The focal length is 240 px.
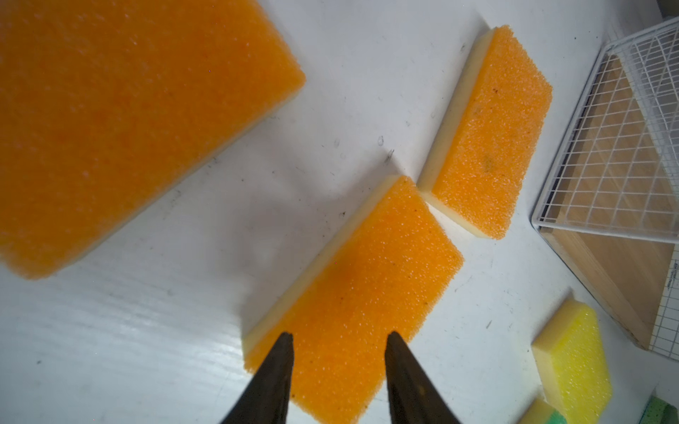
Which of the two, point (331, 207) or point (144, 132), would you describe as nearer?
point (144, 132)

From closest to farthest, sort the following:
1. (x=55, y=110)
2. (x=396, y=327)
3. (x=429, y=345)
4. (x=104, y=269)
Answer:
(x=55, y=110), (x=104, y=269), (x=396, y=327), (x=429, y=345)

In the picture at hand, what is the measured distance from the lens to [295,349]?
0.11 m

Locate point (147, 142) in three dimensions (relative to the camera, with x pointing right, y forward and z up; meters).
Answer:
(-0.068, 0.085, 0.021)

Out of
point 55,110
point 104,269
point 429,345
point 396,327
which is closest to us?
point 55,110

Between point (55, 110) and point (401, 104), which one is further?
point (401, 104)

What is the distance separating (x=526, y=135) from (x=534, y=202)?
7.5cm

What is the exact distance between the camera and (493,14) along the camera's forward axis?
0.18m

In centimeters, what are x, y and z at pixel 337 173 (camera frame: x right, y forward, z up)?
(-0.1, 13.5, 1.7)

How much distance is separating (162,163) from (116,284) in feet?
0.17

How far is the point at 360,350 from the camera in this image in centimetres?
12.8

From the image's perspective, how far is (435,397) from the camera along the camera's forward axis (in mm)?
64

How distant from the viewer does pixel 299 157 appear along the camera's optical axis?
0.12 meters

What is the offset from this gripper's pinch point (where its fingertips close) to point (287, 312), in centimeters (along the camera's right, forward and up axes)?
(-2.2, 1.5, 0.6)

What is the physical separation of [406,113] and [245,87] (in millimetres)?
97

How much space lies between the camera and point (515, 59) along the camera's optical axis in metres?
0.16

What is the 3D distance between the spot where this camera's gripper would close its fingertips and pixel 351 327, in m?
0.03

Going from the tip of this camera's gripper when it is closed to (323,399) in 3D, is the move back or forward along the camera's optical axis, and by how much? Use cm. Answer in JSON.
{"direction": "forward", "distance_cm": 2.5}

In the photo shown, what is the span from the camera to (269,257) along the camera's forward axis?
0.12 meters

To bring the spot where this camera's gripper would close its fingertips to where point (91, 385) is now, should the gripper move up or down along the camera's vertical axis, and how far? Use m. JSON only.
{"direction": "down", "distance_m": 0.017}

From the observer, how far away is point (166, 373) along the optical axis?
0.351 feet

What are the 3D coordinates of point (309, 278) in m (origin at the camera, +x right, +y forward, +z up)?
(-0.014, 0.120, -0.034)

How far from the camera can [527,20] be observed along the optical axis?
192mm

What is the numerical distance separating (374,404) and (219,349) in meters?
0.11

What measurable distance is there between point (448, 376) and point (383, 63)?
212 millimetres

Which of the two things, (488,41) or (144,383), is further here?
(488,41)

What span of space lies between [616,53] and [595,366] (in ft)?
0.96
